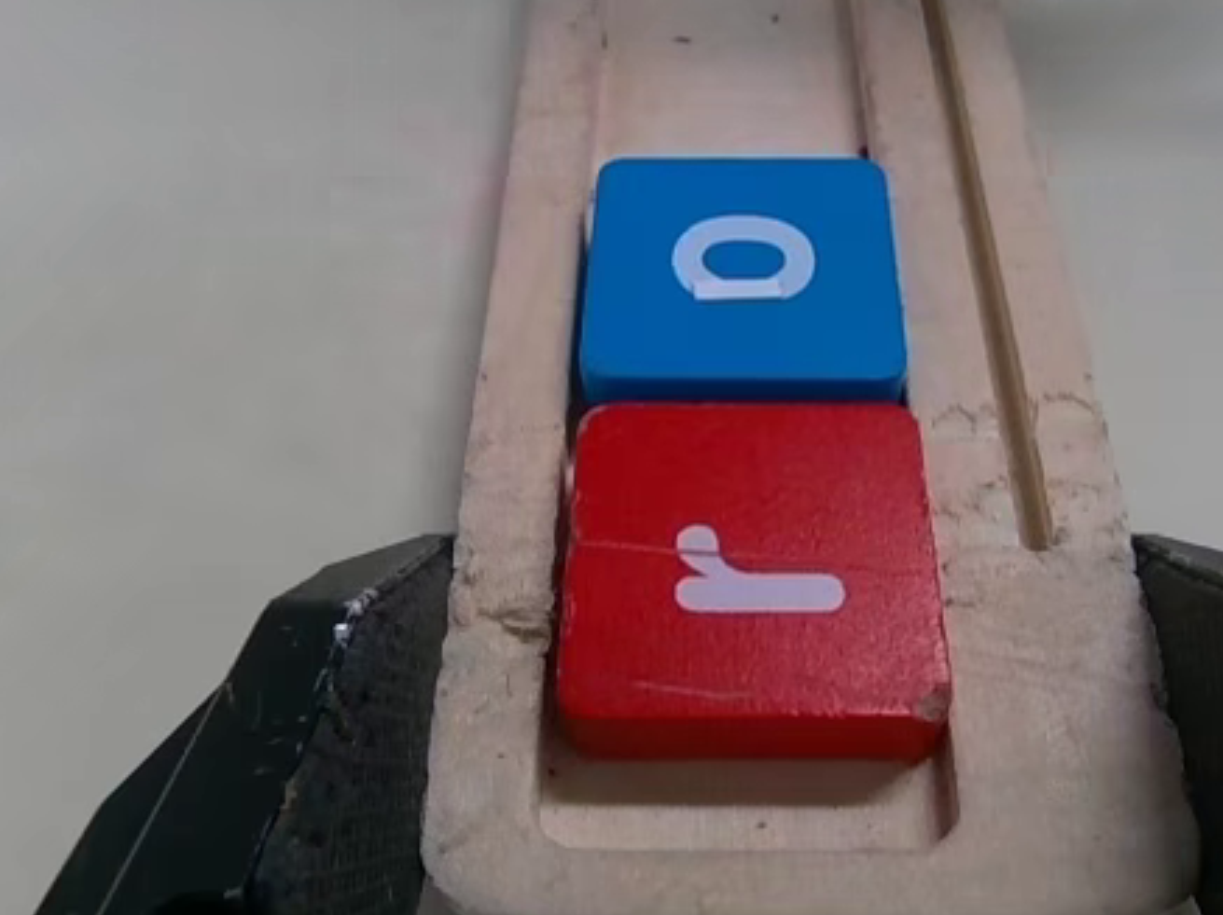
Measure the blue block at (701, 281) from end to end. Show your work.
Real size ≈ 3.0 cm
Edges: (586, 281), (896, 281)
Size in the image = 896 - 586 = 310 px
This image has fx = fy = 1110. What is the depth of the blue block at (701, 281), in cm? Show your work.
Distance = focal length × real size / size in the image = 1110 × 3.0 / 310 = 10.7 cm
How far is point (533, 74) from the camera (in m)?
0.13
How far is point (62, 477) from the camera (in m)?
0.10
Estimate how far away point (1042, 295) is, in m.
0.11
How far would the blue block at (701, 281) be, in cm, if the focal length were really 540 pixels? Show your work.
Distance = focal length × real size / size in the image = 540 × 3.0 / 310 = 5.2 cm
